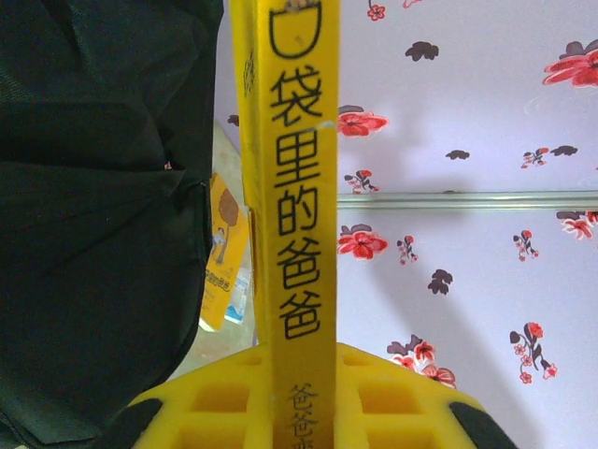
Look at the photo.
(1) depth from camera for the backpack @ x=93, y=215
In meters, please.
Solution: Depth: 0.307 meters.
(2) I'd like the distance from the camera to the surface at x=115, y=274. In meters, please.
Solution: The depth is 0.319 meters.
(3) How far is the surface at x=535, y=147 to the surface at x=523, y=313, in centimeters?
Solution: Around 32.9 centimeters, point to point.
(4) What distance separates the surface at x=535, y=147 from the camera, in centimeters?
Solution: About 65.1 centimeters.
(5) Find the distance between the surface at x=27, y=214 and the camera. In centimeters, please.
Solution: It's roughly 23.8 centimeters from the lens.
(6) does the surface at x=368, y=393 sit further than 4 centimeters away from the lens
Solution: yes
